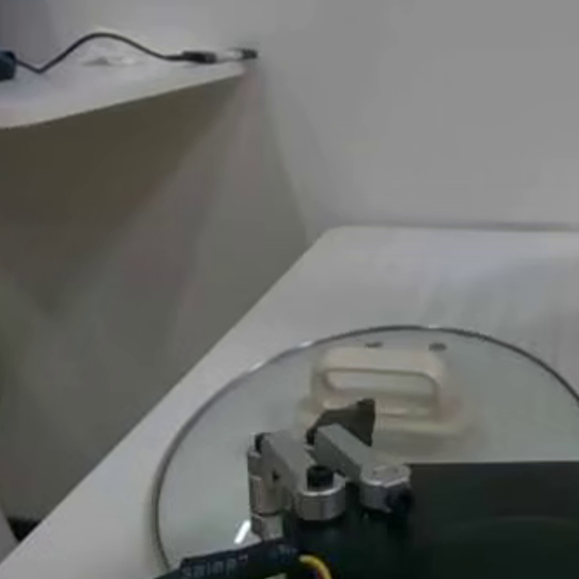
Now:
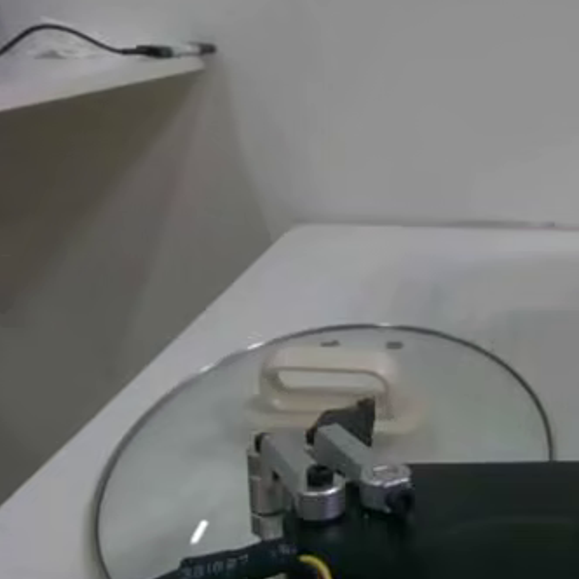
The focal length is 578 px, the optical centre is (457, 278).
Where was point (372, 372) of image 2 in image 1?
[421, 373]
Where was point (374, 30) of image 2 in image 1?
[413, 34]
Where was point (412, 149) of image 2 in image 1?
[449, 151]
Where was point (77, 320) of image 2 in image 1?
[122, 318]
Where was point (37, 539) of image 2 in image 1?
[102, 531]
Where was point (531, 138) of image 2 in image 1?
[568, 140]
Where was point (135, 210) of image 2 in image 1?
[178, 212]
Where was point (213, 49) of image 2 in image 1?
[254, 55]
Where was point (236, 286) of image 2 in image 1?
[278, 287]
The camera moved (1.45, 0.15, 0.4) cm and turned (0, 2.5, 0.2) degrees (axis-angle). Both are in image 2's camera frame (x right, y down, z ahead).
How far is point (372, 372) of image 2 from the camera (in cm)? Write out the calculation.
Match in image 1: (421, 373)
Lens distortion: small
Without the rotation = (421, 373) rotated by (0, -2.5, -0.2) degrees = (396, 374)
Disparity in x = 396 − 372 = 24 px
Pixels from centre = 396 − 457 = -61 px
Depth = (focal length × move right − pixels from centre × move ahead) / disparity = (578 × 1.45 − (-61) × 0.4) / 24 = (838.1 − (-24.4)) / 24 = 862.5 / 24 = 35.9 cm
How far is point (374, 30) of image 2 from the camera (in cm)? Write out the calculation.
Match in image 1: (413, 34)
Lens distortion: small
Without the rotation = (413, 34) rotated by (0, -2.5, -0.2) degrees = (387, 33)
Disparity in x = 387 − 374 = 13 px
Pixels from centre = 387 − 457 = -70 px
Depth = (focal length × move right − pixels from centre × move ahead) / disparity = (578 × 1.45 − (-70) × 0.4) / 13 = (838.1 − (-28)) / 13 = 866.1 / 13 = 66.6 cm
